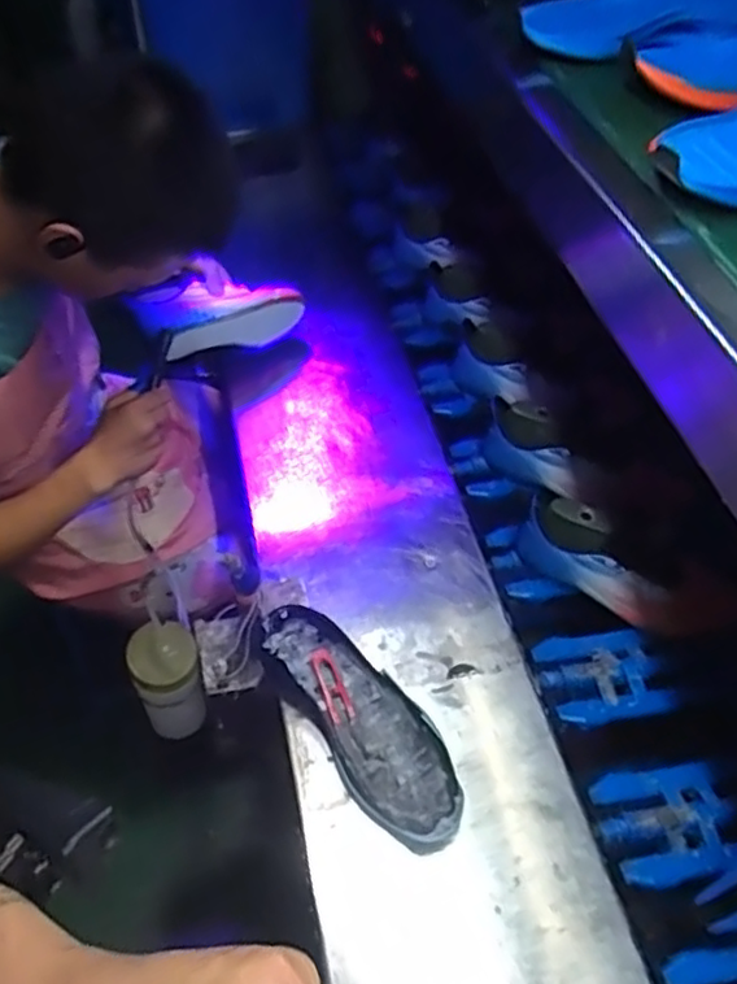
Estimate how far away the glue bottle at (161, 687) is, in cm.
85.0
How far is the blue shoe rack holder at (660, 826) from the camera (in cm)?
69.3
